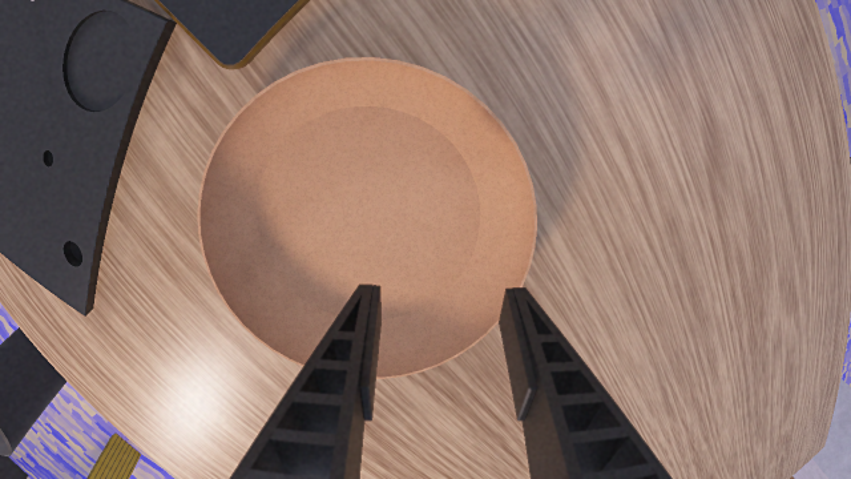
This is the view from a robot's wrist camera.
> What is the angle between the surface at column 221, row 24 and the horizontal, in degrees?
0°
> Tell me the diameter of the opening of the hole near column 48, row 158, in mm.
9 mm
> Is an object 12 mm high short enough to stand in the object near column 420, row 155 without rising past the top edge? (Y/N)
Y
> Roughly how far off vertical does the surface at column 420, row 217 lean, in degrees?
90°
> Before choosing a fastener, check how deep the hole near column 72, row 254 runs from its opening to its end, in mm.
7 mm
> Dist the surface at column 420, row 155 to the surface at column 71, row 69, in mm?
185 mm
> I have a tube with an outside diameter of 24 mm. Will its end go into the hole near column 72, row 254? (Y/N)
N
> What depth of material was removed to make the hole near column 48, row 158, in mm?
4 mm
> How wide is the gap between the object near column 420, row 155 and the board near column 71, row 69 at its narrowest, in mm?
55 mm
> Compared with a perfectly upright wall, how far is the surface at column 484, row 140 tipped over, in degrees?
45°
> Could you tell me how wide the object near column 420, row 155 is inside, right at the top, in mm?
143 mm
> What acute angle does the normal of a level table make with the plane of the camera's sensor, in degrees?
68°
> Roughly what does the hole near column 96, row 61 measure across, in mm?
49 mm
